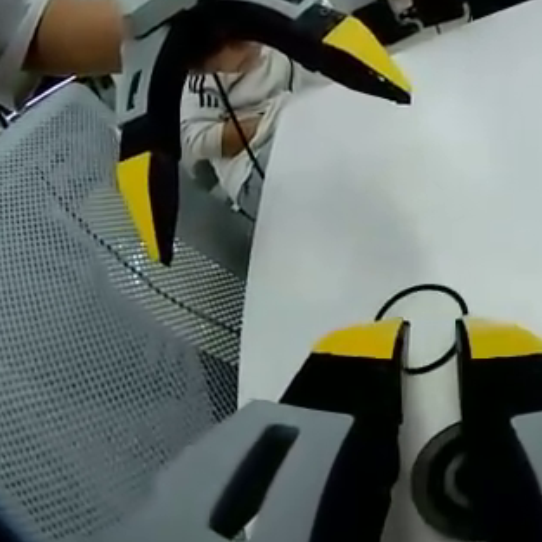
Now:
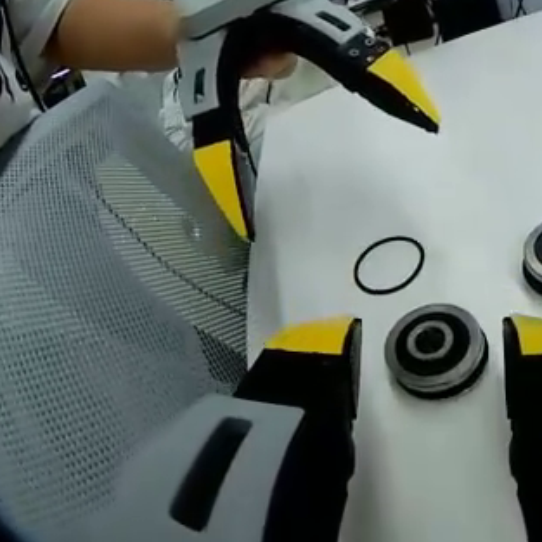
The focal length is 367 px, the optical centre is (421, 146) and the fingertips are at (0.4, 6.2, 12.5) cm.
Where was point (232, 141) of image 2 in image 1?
[156, 151]
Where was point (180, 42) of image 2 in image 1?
[124, 42]
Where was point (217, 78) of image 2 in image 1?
[151, 80]
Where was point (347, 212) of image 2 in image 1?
[343, 217]
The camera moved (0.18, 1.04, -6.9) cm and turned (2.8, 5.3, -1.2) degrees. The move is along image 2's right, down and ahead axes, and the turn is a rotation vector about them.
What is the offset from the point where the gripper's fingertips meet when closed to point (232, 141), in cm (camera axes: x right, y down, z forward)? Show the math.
Same point in image 1: (156, 151)
Lens distortion: too large to triangulate
Depth by eye ≈ 15.5 cm
Right of the camera ≈ -8.8 cm
Down from the camera ≈ -0.3 cm
From the fingertips = (right, down, depth) - fingertips = (-8.8, -0.3, 15.5) - (0.4, 6.2, 12.5) = (-9.2, -6.5, 3.0) cm
Between the fingers? no
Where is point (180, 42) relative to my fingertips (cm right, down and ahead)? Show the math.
Same point in image 1: (124, 42)
Lens distortion: too large to triangulate
Depth by eye ≈ 18.0 cm
Right of the camera ≈ -14.5 cm
Down from the camera ≈ -6.3 cm
From the fingertips = (right, down, depth) - fingertips = (-14.5, -6.3, 18.0) - (0.4, 6.2, 12.5) = (-14.9, -12.5, 5.5) cm
Between the fingers? no
